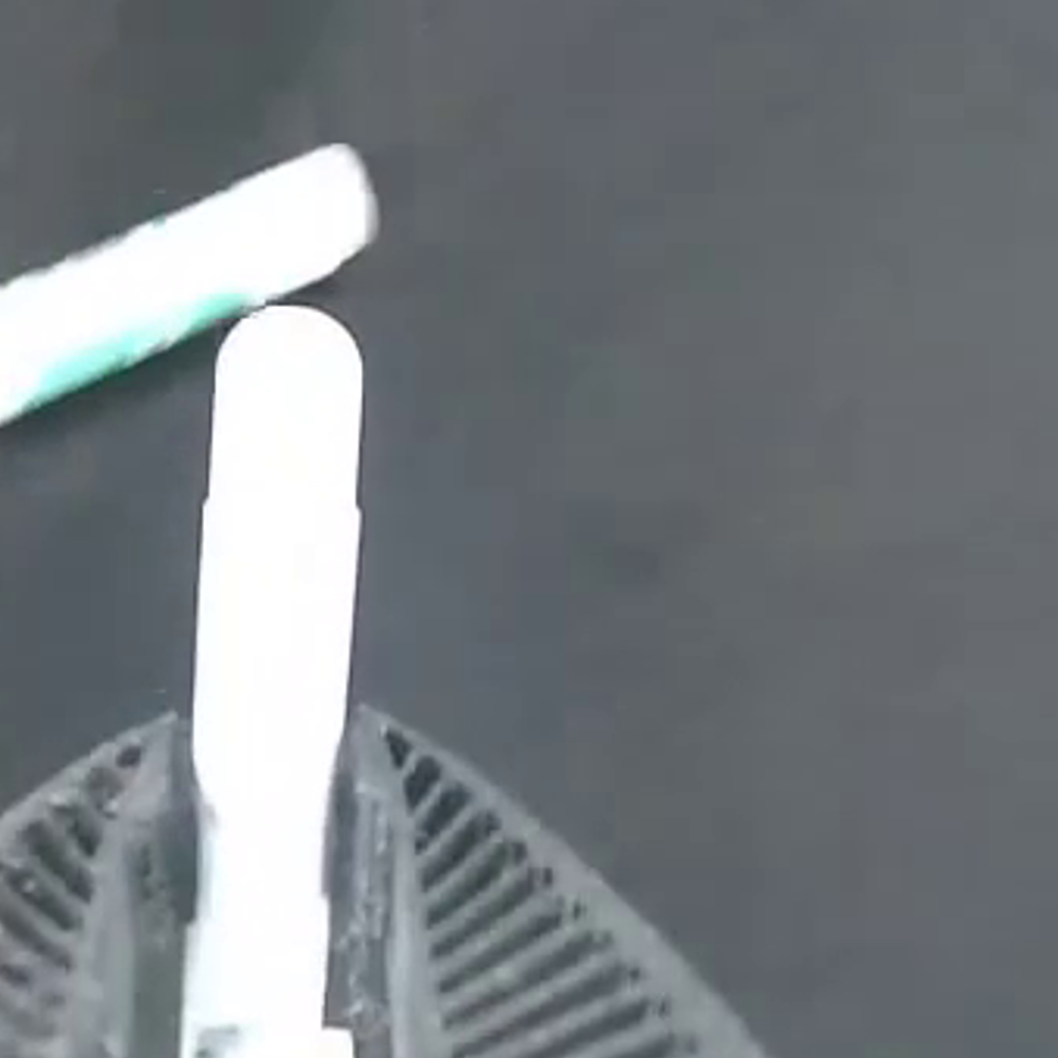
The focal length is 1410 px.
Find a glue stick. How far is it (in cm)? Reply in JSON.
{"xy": [148, 294], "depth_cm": 27.1}
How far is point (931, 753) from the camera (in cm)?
28.6
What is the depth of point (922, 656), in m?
0.289
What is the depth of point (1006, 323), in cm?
30.5
